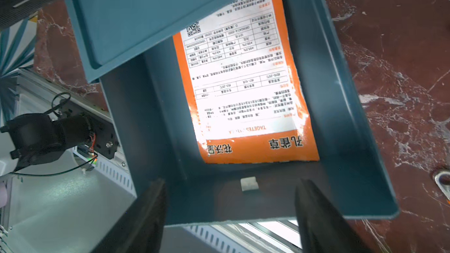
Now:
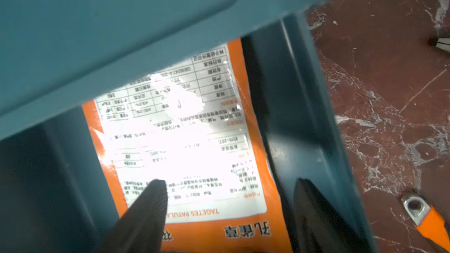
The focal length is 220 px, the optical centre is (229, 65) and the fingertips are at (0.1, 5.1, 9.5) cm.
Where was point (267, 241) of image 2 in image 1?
[300, 150]
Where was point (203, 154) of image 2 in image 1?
[255, 86]
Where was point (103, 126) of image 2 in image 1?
[190, 70]
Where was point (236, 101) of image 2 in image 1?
[279, 47]
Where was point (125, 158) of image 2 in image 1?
[202, 92]
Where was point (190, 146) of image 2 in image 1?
[247, 81]
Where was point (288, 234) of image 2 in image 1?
[316, 145]
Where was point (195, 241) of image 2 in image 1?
[247, 152]
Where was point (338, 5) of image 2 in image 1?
out of view
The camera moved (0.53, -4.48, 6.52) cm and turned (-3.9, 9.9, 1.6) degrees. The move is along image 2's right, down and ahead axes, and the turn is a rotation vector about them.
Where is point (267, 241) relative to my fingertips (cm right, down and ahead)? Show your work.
Match in image 1: (300, 150)
Lens distortion: small
With the camera's turn undone = (300, 150) rotated by (3.9, -9.9, -1.6) degrees = (261, 129)
Parallax in y = 129 − 241 = -112 px
Pixels from centre = 129 − 65 = 64 px
Depth = (focal length × move down − pixels from centre × move ahead) ÷ parallax = (220 × (-4.48) − 64 × 6.52) ÷ (-112) = (-985.6 − 417.28) ÷ (-112) = -1402.88 ÷ (-112) = 12.5 cm
Right of the camera ≈ 2.2 cm
Down from the camera ≈ 9.4 cm
From the fingertips = (right, down, depth) − fingertips = (2.2, 9.4, 12.5) − (0.1, 5.1, 9.5) = (2.1, 4.3, 3.0) cm
Would closing now pinch that exact spot? no
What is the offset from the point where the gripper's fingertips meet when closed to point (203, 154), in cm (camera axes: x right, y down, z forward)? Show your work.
Match in image 1: (255, 86)
Lens distortion: small
With the camera's turn undone = (255, 86) rotated by (3.9, -9.9, -1.6) degrees = (217, 71)
Parallax in y = 71 − 154 = -83 px
Pixels from centre = 71 − 65 = 6 px
Depth = (focal length × move down − pixels from centre × move ahead) ÷ parallax = (220 × (-4.48) − 6 × 6.52) ÷ (-83) = (-985.6 − 39.12) ÷ (-83) = -1024.72 ÷ (-83) = 12.3 cm
Right of the camera ≈ -1.5 cm
Down from the camera ≈ 4.7 cm
From the fingertips = (right, down, depth) − fingertips = (-1.5, 4.7, 12.3) − (0.1, 5.1, 9.5) = (-1.6, -0.4, 2.8) cm
Would closing now pinch that exact spot? no
